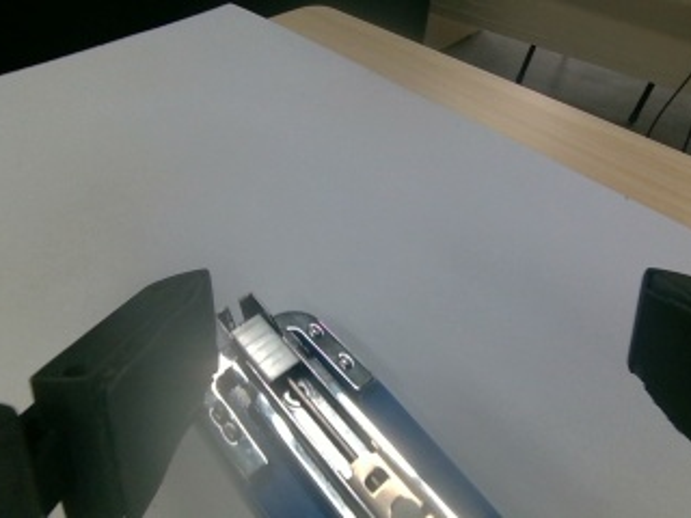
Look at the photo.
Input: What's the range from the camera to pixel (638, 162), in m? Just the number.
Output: 0.292
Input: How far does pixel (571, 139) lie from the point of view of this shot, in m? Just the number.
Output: 0.313
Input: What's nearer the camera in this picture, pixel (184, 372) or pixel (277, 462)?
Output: pixel (184, 372)
